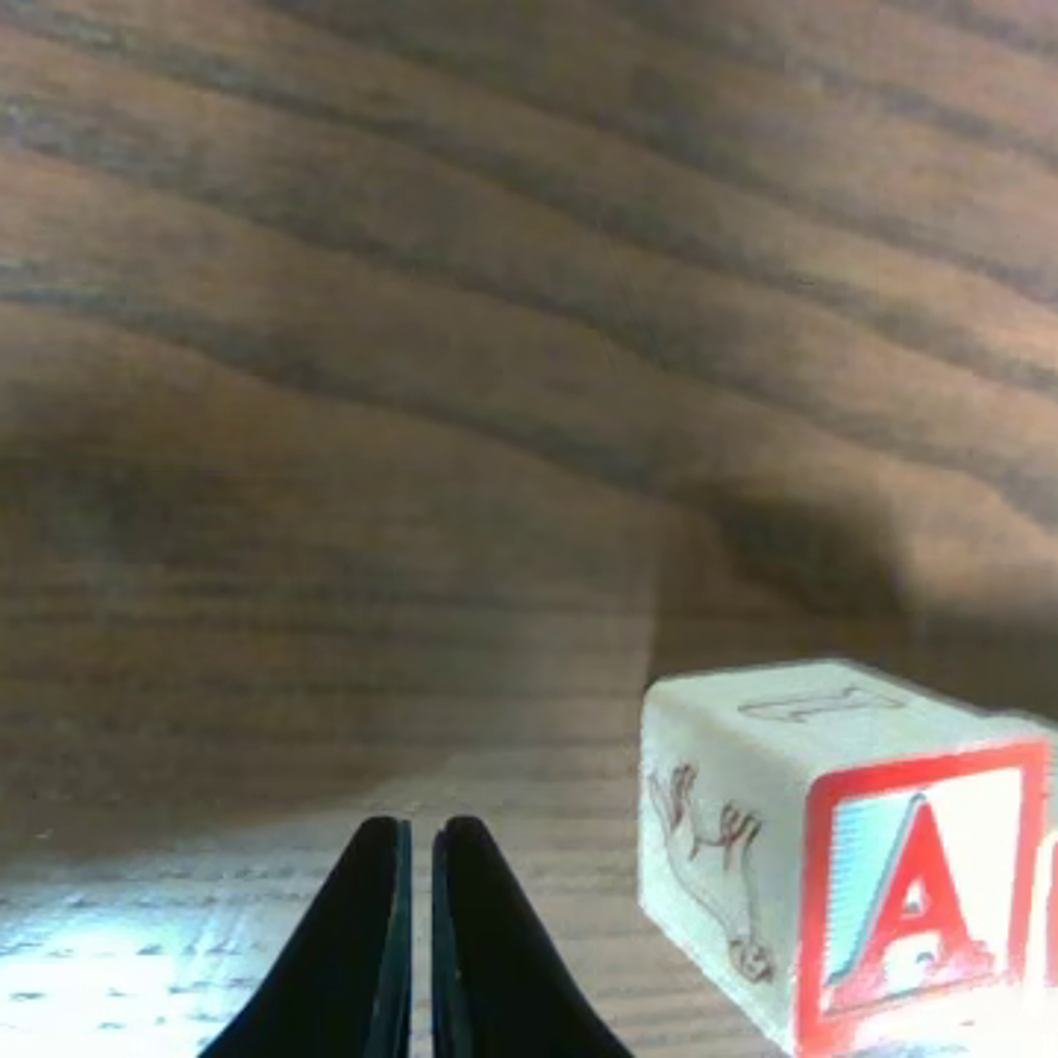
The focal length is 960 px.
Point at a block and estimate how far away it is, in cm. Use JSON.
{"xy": [836, 803], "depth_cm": 8.9}
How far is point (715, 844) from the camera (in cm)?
10.2
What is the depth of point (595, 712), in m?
0.115
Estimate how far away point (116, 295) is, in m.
0.093
